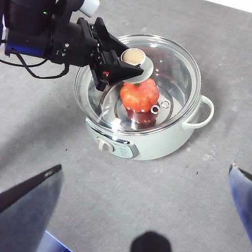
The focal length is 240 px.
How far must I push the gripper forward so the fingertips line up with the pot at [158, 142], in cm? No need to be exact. 28 cm ahead.
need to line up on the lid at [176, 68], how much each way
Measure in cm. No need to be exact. Slide 7 cm to the right and 0 cm up.
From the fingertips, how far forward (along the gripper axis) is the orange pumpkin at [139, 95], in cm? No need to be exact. Roughly 35 cm.
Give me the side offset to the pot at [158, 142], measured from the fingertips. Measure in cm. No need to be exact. Probably 2 cm to the right.
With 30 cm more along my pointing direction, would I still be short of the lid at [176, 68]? Yes.
